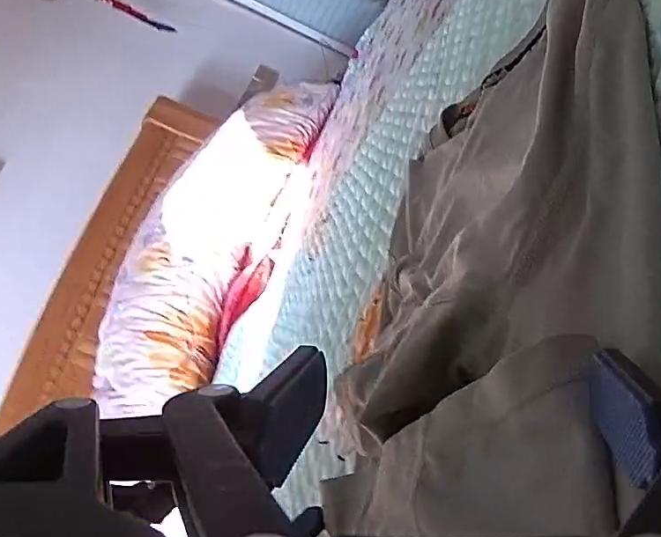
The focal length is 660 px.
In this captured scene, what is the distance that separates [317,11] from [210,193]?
140.9 cm

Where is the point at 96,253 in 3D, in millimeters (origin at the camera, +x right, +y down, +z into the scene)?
(-672, -32, 1797)

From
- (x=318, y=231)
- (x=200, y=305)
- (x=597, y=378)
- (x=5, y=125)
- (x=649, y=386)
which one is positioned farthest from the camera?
(x=5, y=125)

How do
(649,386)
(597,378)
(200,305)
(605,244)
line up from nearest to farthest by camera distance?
1. (649,386)
2. (597,378)
3. (605,244)
4. (200,305)

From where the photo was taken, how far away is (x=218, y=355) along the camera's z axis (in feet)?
4.54

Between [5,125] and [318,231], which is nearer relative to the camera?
[318,231]

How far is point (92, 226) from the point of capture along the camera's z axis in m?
1.84

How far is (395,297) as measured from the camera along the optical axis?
38.1 centimetres

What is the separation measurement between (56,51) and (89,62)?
14.0 cm

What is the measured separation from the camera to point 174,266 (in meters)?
1.38

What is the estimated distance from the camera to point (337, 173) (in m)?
0.94

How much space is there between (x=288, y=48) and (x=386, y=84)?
188.4 cm

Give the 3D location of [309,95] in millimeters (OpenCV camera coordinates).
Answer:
(-62, -453, 1701)

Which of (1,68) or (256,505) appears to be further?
(1,68)

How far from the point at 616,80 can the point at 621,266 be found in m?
0.08

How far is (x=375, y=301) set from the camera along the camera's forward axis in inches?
16.73

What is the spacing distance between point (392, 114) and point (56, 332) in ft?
4.33

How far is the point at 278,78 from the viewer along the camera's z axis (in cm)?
254.3

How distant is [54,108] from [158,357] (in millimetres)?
1256

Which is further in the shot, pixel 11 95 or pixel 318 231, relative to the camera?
pixel 11 95

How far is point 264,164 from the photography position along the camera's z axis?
1581 mm

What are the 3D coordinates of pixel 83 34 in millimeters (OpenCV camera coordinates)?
(-974, -846, 2271)

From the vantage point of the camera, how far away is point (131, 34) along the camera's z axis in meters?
2.35
